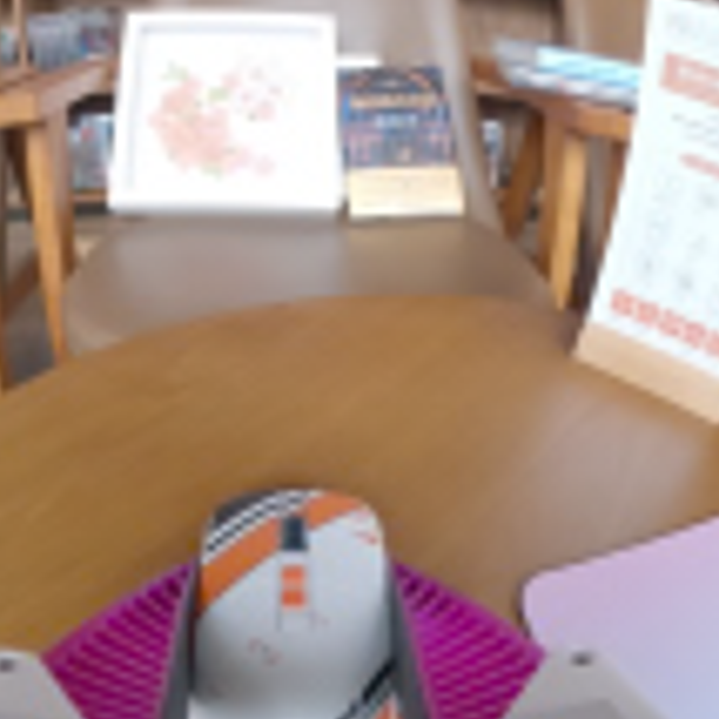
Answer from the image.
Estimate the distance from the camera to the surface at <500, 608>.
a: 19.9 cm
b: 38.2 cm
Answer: a
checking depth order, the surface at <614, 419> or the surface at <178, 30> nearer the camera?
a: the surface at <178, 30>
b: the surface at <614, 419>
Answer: b
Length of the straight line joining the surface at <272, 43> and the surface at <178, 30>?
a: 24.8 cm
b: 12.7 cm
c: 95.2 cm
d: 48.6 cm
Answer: b
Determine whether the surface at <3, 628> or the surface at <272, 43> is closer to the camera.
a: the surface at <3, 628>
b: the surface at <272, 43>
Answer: a
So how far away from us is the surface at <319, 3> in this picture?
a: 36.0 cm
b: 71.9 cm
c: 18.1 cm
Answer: b
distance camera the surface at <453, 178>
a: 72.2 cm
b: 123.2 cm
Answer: a
